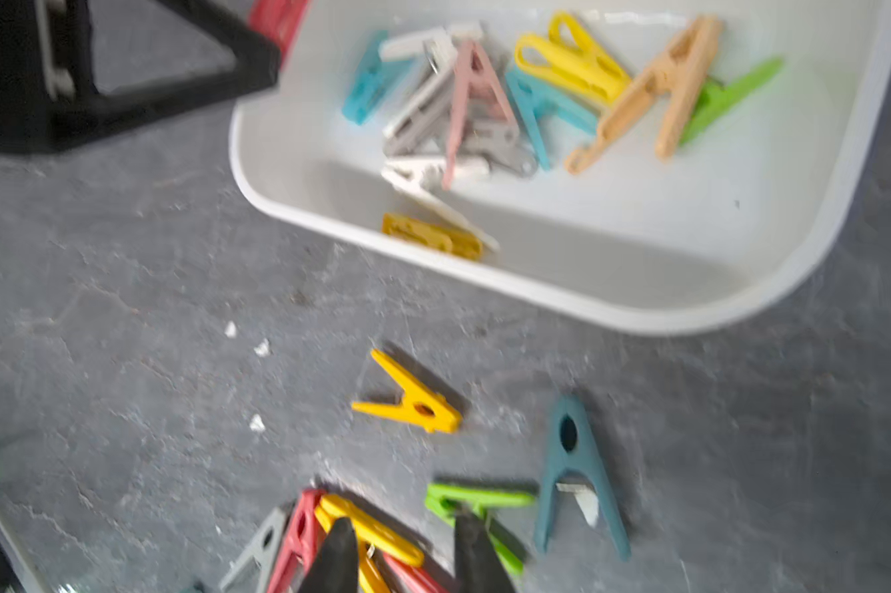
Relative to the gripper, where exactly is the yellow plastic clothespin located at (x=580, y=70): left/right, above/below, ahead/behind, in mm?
right by 84 millimeters; up by 79 millimeters; forward by 169 millimeters
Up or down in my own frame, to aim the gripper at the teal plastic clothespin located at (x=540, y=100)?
up
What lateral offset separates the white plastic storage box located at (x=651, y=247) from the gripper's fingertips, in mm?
right by 110 millimeters
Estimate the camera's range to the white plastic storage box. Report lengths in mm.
198 millimeters
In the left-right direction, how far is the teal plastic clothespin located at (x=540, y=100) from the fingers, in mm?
right by 69 millimeters
